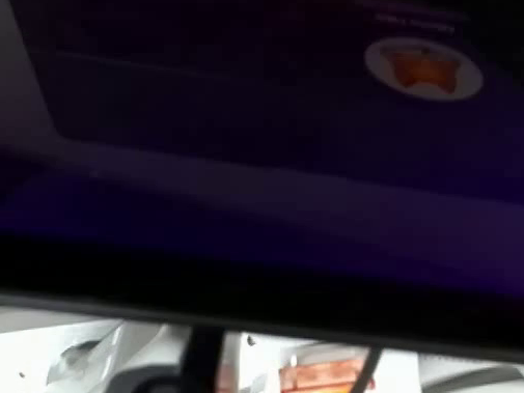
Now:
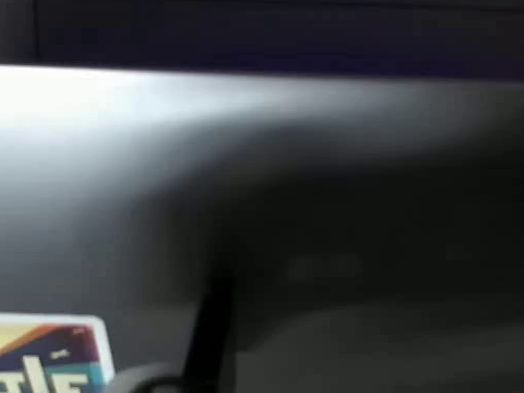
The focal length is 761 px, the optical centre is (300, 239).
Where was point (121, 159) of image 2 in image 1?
out of view
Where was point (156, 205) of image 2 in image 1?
out of view
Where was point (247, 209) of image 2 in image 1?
out of view
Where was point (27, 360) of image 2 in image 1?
out of view
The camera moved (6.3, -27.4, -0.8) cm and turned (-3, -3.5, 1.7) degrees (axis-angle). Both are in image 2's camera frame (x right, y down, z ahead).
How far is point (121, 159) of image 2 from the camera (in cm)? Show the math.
Match in image 1: out of view, so can't triangulate
Depth by eye ≈ 13.9 cm
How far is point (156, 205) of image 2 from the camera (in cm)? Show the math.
Match in image 1: out of view, so can't triangulate
Depth by eye ≈ 14.4 cm
